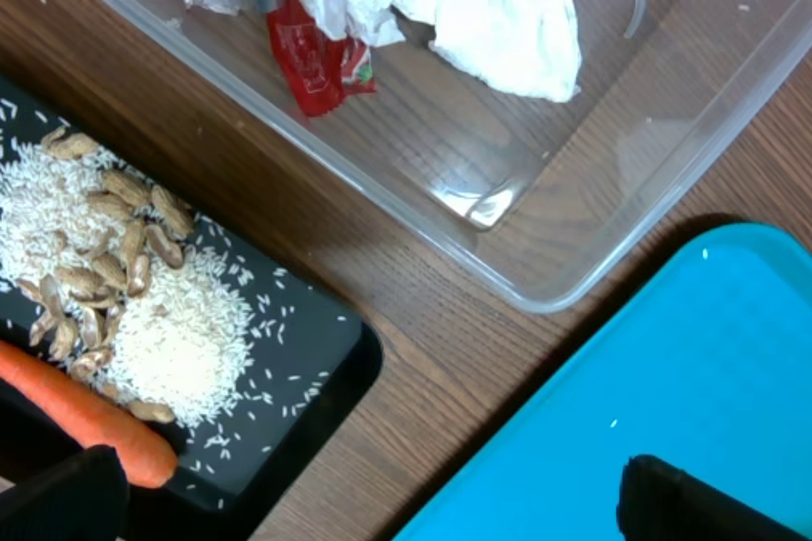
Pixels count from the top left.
<question>If I wanted my jaws lined up with the carrot, how far would I slide sideways? Write numbers in words.</question>
<answer>Left sixteen centimetres.</answer>
<question>Is the separation between the black tray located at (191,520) and the tool tip below 19 centimetres?</question>
<answer>No.</answer>
<question>Along the gripper's forward direction, how far do the fingertips have left to the carrot? Write numbers in words.</question>
<answer>Sixteen centimetres.</answer>
